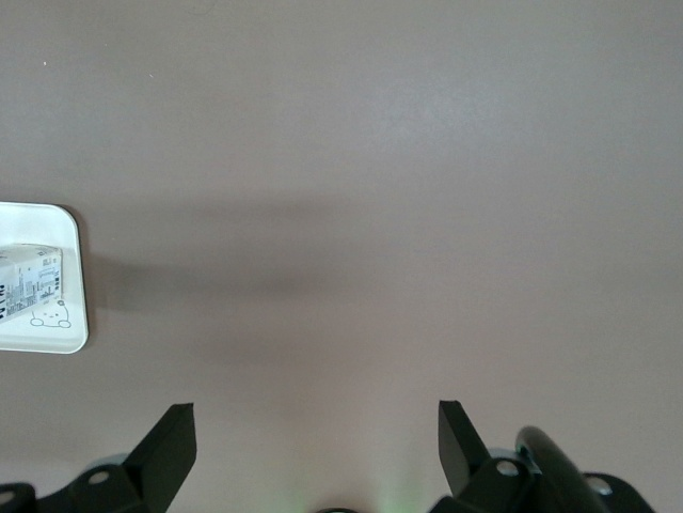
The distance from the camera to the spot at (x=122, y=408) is 25.3 inches.
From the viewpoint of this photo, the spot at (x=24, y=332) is 24.0 inches away.
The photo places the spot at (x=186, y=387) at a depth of 24.7 inches.
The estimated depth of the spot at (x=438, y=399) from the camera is 24.3 inches.
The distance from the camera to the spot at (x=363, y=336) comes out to 23.5 inches.
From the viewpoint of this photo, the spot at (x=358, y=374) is 24.1 inches away.
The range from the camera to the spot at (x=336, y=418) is 24.9 inches.
